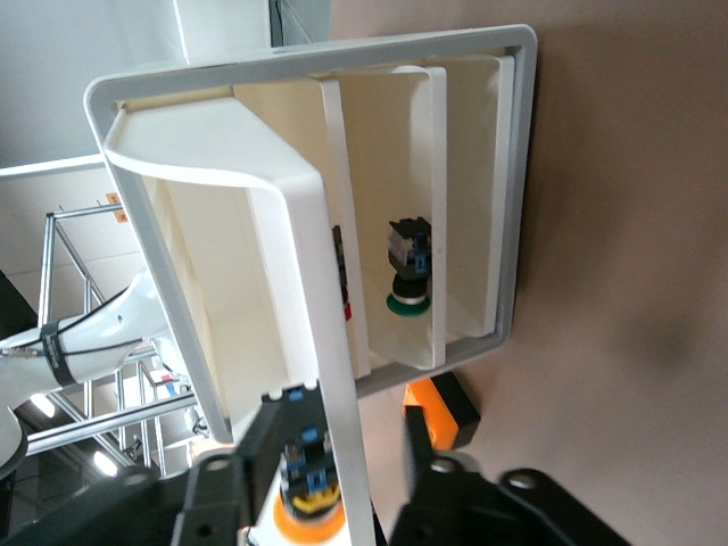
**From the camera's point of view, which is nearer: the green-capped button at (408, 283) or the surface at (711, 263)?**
The surface at (711, 263).

